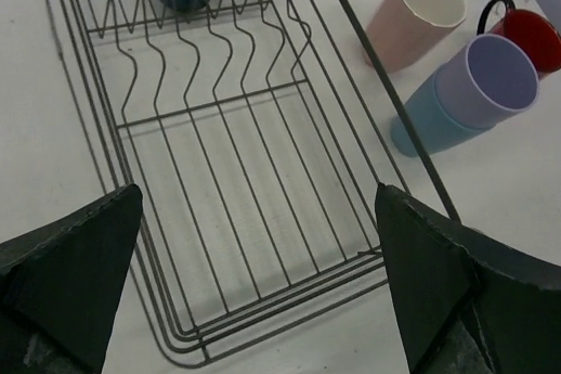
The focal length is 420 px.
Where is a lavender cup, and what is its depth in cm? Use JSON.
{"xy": [493, 78], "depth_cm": 41.1}
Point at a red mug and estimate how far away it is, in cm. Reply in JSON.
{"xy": [529, 35], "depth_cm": 53.6}
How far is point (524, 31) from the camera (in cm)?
53.6
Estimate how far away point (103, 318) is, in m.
0.121
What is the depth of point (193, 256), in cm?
38.5
